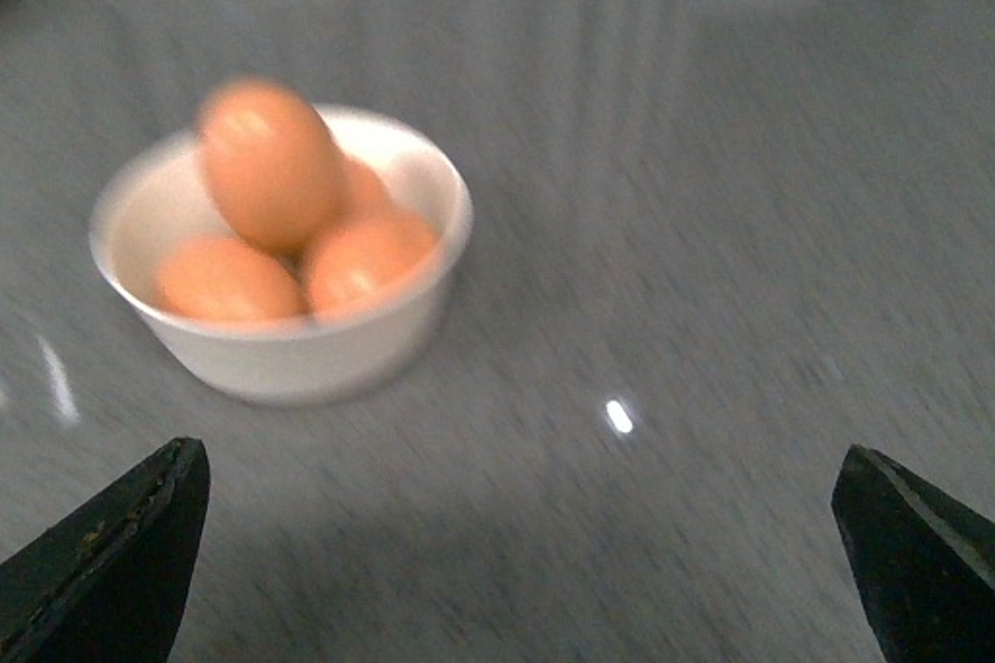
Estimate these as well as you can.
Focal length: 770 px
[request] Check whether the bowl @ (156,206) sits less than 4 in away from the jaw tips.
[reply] no
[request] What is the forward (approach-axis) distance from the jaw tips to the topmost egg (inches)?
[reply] The topmost egg: 6 in.
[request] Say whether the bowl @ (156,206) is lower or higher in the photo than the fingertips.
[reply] The bowl @ (156,206) is higher in the photo.
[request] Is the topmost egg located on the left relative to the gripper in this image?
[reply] yes
